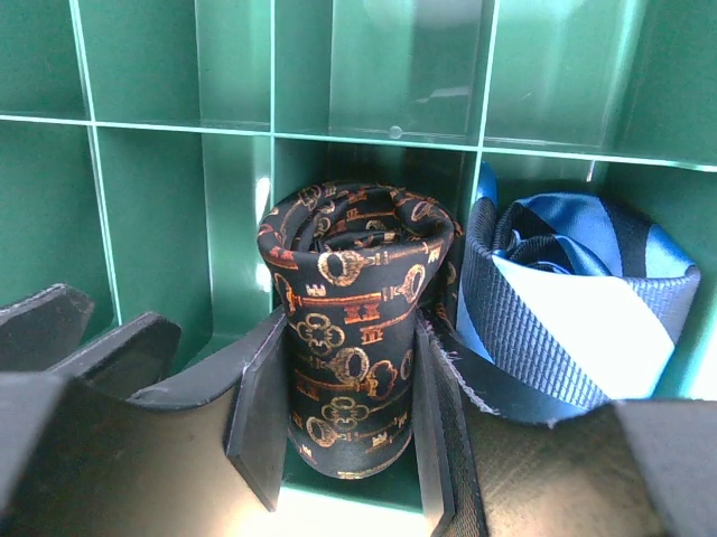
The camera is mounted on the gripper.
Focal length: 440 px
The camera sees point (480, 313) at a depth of 4.7 inches.
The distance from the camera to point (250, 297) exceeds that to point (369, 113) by 1.6 inches.
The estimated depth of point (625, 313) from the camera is 4.0 inches.
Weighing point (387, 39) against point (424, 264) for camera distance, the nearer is point (424, 264).
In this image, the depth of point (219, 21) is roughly 7.0 inches.
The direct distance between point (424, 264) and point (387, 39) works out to 4.3 inches.
